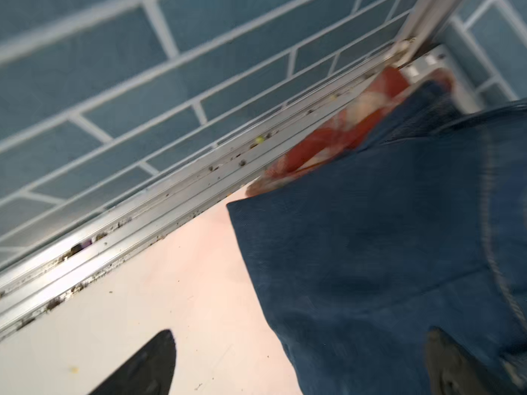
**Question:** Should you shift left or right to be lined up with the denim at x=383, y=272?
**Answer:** Right!

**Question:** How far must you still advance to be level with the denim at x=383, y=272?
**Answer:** Approx. 5.9 centimetres.

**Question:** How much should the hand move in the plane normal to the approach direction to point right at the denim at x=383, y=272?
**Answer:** Right: 5.5 centimetres / down: 2.8 centimetres.

